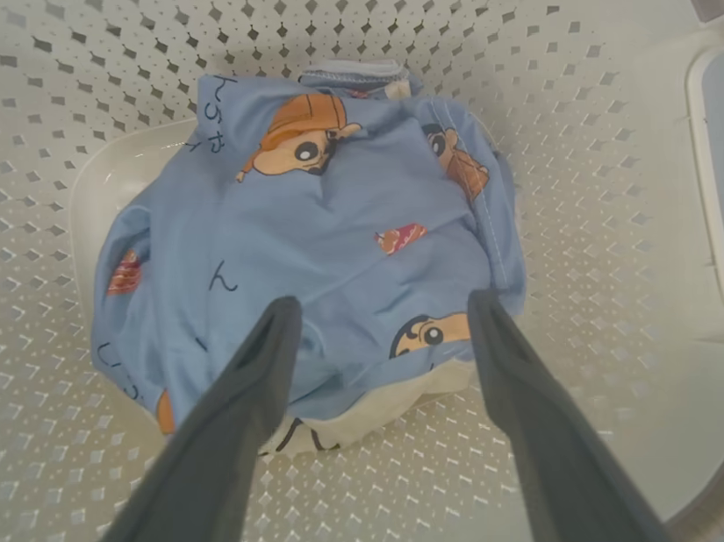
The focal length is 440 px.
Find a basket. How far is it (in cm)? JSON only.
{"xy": [12, 186], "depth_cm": 15.8}
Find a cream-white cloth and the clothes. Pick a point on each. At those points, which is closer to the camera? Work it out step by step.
Cream-white cloth: pixel (381, 413), depth ≈ 19.4 cm
Clothes: pixel (328, 247), depth ≈ 14.4 cm
Comparison: 14.4 < 19.4
Answer: clothes
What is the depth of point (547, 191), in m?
0.217
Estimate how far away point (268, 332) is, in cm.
8.9
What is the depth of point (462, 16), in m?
0.176
